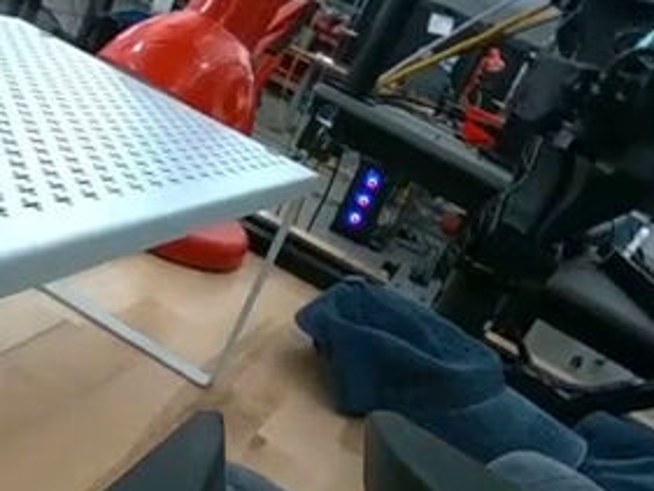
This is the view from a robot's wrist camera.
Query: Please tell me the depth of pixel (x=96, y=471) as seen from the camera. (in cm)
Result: About 35.9 cm.
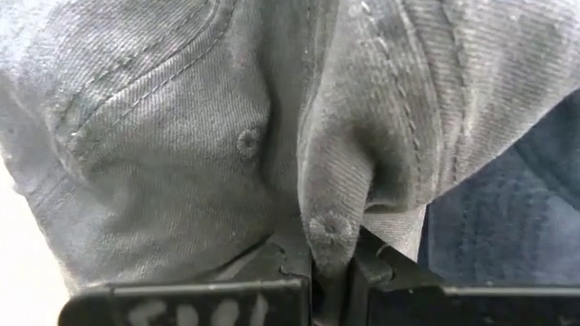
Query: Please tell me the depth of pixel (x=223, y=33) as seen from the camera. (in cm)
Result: About 8.5 cm.
